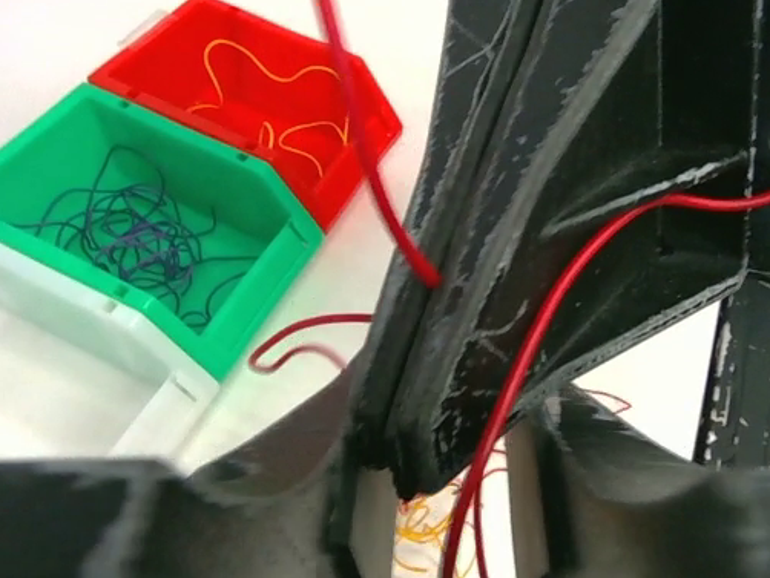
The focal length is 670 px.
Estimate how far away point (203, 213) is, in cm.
47.0
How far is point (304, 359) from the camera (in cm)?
42.8
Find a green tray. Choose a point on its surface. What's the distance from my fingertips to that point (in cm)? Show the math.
Where the fingertips would meet: pixel (453, 336), depth ≈ 14.9 cm
Green tray: pixel (95, 132), depth ≈ 44.4 cm
Forward = object depth - fingertip depth = 44.4 - 14.9 = 29.5 cm
Right of the fingertips ≈ -24.5 cm
Down from the fingertips ≈ -10.0 cm
Total distance = sqrt(forward^2 + right^2 + down^2) = sqrt(29.5^2 + (-24.5)^2 + (-10.0)^2) = 39.6 cm
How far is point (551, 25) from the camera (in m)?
0.09
